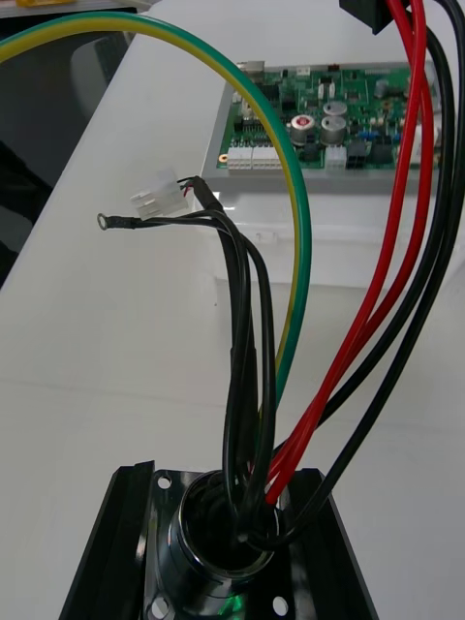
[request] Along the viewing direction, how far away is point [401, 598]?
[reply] approx. 0.263 meters
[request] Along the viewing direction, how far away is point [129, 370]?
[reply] approx. 0.379 meters
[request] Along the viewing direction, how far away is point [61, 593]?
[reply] approx. 0.284 meters
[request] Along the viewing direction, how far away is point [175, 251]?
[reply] approx. 0.459 meters
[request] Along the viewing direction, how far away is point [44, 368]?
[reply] approx. 0.390 meters
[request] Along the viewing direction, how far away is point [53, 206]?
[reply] approx. 0.523 meters
